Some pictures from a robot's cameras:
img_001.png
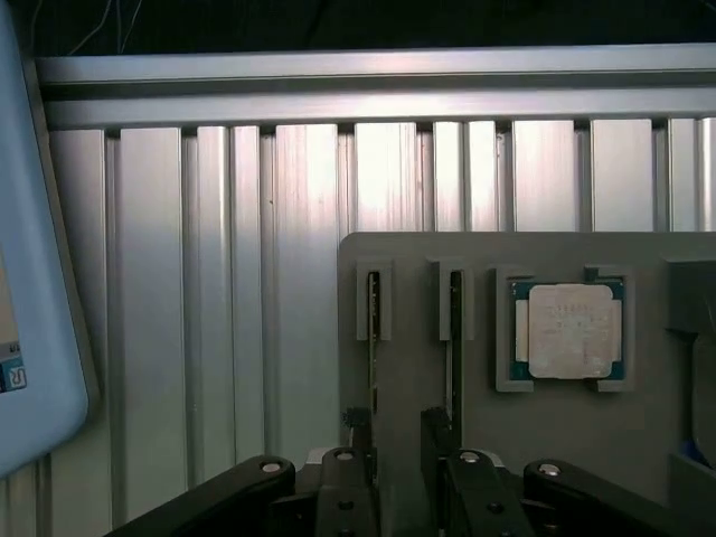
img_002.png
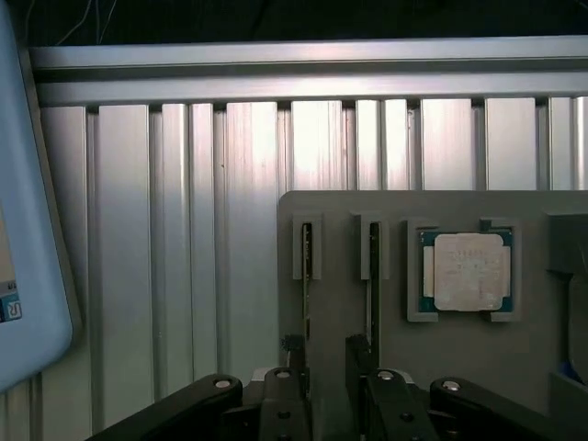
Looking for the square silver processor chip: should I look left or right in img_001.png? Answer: right
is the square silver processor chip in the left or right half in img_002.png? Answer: right
